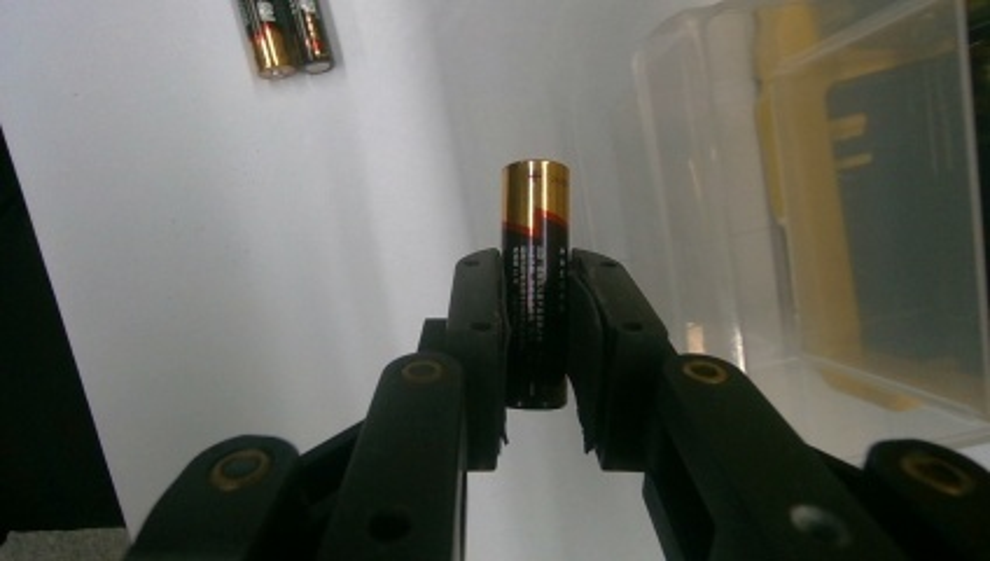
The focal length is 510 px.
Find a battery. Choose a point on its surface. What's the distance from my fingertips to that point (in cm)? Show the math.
Where the fingertips would meet: at (534, 309), depth ≈ 11.2 cm
Battery: at (535, 281), depth ≈ 9.2 cm
Ahead = object depth - fingertip depth = 9.2 - 11.2 = -2.0 cm
Right of the fingertips ≈ -0.1 cm
Down from the fingertips ≈ -0.6 cm
Distance = √(ahead² + right² + down²) = √((-2.0)² + (-0.1)² + (-0.6)²) = 2.1 cm
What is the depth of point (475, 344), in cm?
7.6
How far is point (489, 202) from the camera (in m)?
0.217
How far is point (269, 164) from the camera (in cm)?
20.5
